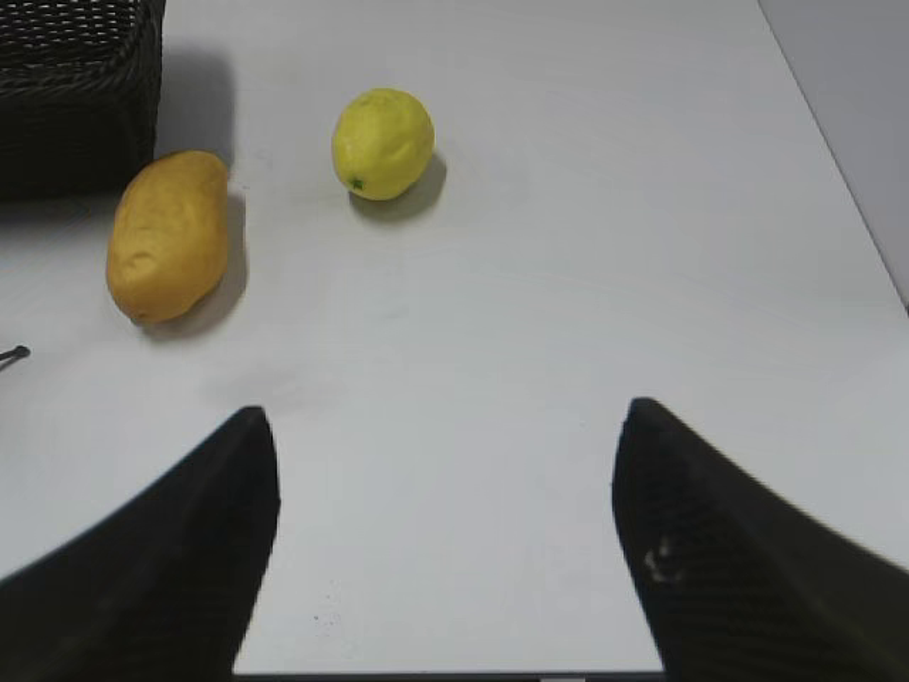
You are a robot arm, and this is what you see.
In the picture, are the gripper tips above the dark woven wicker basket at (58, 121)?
No.
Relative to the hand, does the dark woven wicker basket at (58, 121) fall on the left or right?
I'm going with left.
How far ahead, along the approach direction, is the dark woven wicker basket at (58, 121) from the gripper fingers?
13.9 inches from the fingertips.
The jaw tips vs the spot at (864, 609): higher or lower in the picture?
In the picture, the jaw tips appear higher than the spot at (864, 609).
